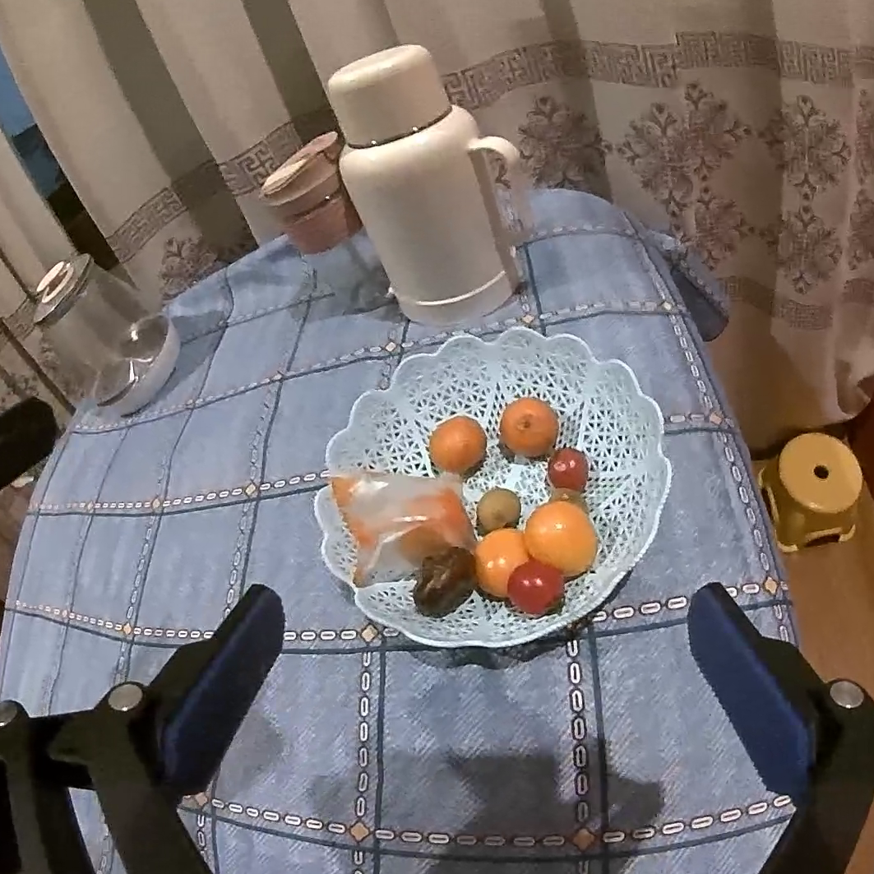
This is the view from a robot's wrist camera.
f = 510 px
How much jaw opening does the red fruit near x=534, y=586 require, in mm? 29 mm
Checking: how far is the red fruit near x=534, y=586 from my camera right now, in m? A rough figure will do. 0.26 m
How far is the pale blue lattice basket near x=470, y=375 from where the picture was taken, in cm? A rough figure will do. 37 cm
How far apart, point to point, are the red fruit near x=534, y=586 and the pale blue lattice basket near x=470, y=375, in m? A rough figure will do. 0.17 m
